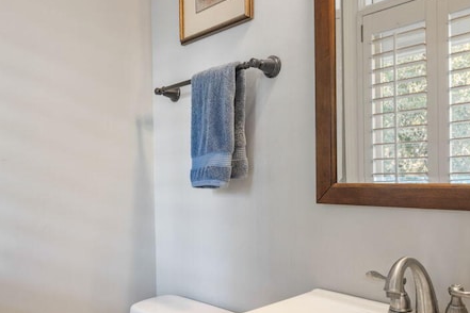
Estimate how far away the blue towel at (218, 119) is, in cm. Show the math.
Endpoints: (219, 67), (218, 188)
Actual span ≈ 34.1 cm
Span in pixels = sqrt((219 - 218)^2 + (188 - 67)^2) = 121 px
Focal length ≈ 440 px
Distance from the camera = focal length * actual span / span in pixels = 440 * 34.1 / 121 = 124.0 cm
